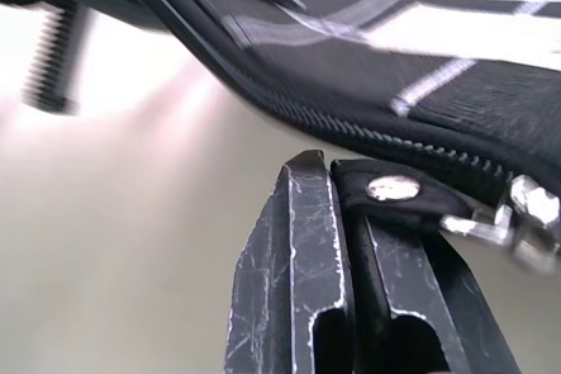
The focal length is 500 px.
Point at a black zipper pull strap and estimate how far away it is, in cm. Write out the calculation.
Pixel: (395, 189)
Endpoints: (334, 178), (471, 215)
Apparent span = √((471 - 334)² + (215 - 178)²) = 142 px
Physical span ≈ 2.1 cm
Depth = focal length · physical span / apparent span = 500 · 2.1 / 142 = 7.4 cm
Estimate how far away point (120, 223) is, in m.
0.195
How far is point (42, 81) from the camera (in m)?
0.158
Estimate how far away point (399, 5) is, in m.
0.138
